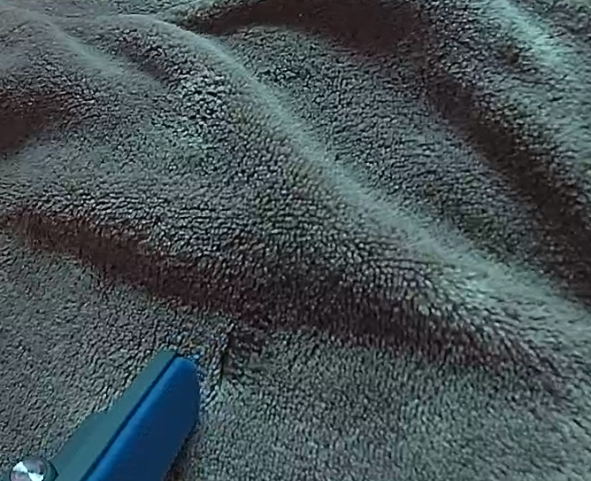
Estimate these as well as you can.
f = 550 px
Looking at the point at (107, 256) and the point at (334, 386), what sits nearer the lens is the point at (334, 386).
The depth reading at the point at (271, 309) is 12 centimeters.
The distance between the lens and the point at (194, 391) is 11 centimeters.
